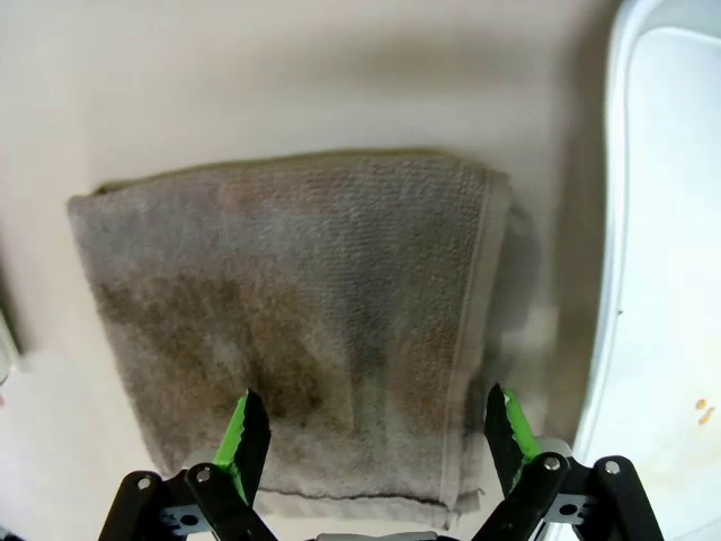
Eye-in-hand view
- Is it pixel x=380, y=452 or pixel x=395, y=170 that's farther from the camera?
- pixel x=380, y=452
- how far pixel x=505, y=360 from pixel x=388, y=117
A rough figure will do. Don't use digits.
- ninety-nine millimetres
- How do pixel x=505, y=360 and pixel x=388, y=117 compare, which is closer to the camera?
- pixel x=388, y=117
